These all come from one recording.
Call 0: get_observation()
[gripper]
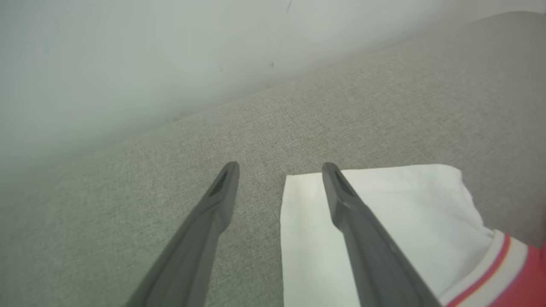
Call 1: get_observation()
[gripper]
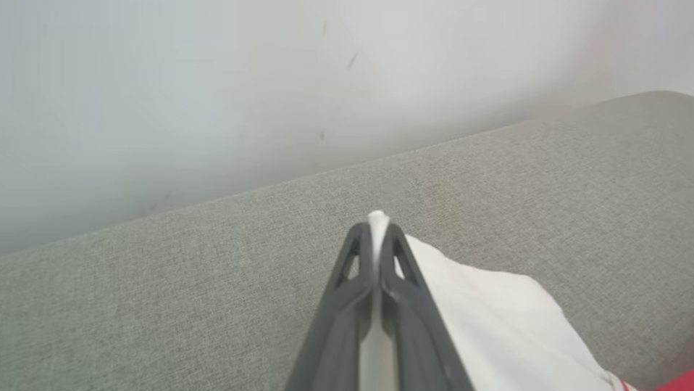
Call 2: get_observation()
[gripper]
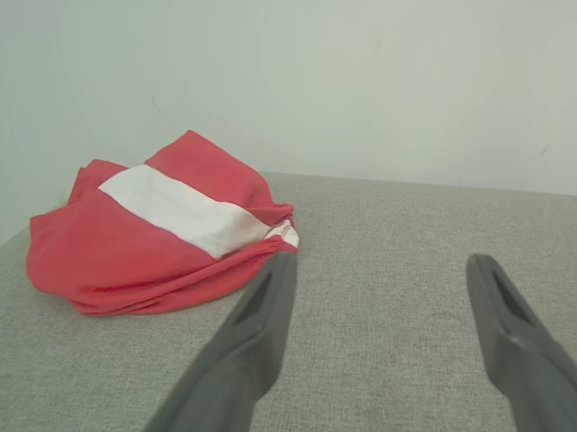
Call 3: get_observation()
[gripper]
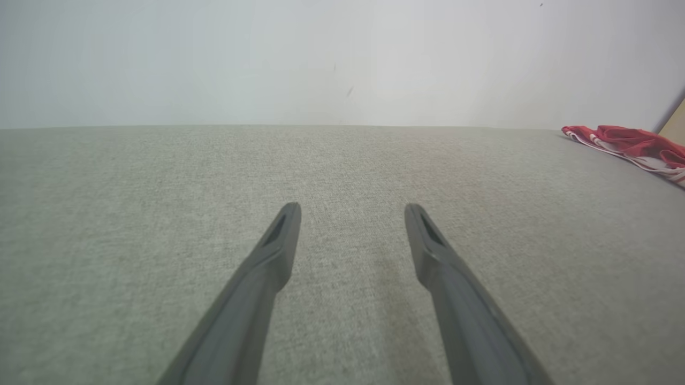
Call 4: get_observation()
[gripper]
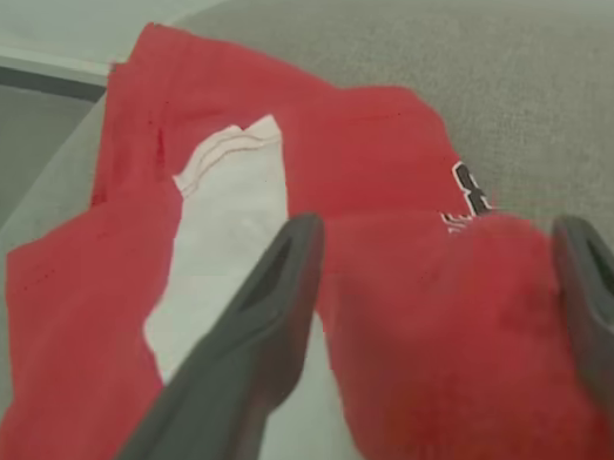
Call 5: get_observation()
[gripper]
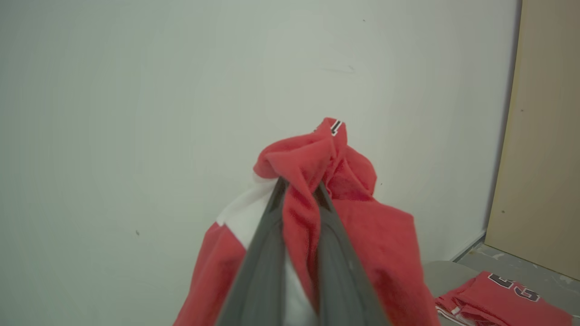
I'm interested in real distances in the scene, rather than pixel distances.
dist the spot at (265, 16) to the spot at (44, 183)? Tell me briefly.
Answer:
Just about 42.4 cm.
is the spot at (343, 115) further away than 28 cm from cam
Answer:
Yes
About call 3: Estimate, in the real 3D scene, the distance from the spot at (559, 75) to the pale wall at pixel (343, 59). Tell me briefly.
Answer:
Estimated: 58.3 cm.
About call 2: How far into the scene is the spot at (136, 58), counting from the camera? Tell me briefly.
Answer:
I'd say 66.9 cm.
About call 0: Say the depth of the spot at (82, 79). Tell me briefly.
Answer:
Maybe 24.9 cm.
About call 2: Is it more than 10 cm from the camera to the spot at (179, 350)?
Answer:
Yes
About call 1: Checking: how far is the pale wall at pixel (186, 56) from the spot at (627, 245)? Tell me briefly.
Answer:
It comes to 38.3 cm.
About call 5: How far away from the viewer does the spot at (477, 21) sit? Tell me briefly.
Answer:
Looks like 76.8 cm.
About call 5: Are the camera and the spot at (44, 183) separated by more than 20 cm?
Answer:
Yes
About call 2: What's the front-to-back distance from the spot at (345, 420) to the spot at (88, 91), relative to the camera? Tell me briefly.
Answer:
By about 49.6 cm.
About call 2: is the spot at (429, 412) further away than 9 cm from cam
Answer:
Yes
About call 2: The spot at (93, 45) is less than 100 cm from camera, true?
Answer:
Yes
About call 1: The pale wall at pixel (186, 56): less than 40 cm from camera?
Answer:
Yes
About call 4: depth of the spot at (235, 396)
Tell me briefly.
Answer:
7.6 cm, roughly.
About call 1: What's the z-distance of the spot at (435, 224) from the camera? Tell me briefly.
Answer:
Roughly 24.0 cm from the viewpoint.
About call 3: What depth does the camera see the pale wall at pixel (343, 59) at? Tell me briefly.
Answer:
Close to 44.5 cm.
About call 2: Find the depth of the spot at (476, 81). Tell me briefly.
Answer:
I'd say 58.6 cm.
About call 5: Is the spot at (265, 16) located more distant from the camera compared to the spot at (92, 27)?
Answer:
Yes
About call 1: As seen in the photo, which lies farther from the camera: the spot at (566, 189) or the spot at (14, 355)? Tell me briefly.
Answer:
The spot at (566, 189).
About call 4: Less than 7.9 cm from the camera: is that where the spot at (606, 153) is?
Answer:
No
